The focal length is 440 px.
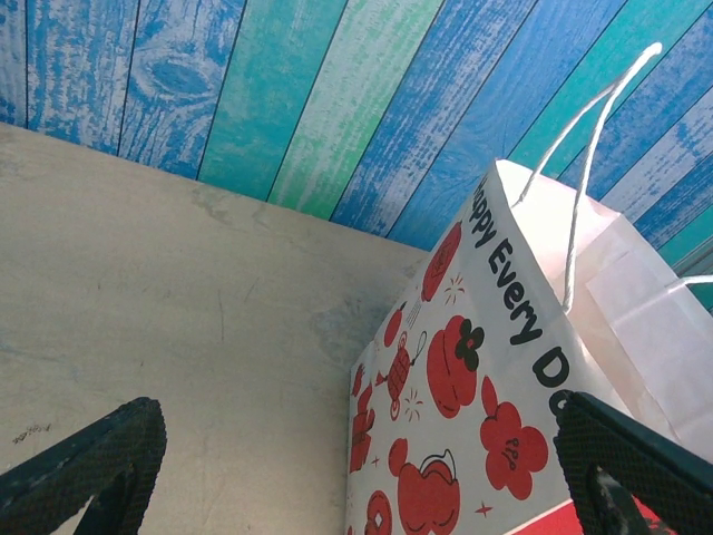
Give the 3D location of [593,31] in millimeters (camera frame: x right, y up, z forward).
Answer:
(273, 275, 501)

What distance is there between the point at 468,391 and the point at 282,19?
42.3 cm

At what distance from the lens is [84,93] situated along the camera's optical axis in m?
0.479

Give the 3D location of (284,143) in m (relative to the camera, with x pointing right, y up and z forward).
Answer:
(-0.094, 0.158, 0.551)

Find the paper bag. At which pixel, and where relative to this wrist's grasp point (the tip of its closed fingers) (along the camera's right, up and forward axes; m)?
[479, 414], offset (0.060, -0.040, 0.122)

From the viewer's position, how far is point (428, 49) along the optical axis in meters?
0.495

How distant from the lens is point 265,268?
49.8cm

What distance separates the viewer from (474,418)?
0.723 feet

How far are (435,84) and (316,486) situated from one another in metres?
0.453

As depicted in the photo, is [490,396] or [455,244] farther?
[455,244]

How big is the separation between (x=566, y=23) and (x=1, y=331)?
62.7 centimetres

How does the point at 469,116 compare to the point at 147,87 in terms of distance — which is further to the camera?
the point at 469,116

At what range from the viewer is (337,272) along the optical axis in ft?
1.802

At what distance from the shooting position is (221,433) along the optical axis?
34.8cm

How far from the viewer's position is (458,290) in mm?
263

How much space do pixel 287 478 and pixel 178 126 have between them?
0.412m

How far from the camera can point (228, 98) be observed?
505mm

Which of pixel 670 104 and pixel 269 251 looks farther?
pixel 670 104
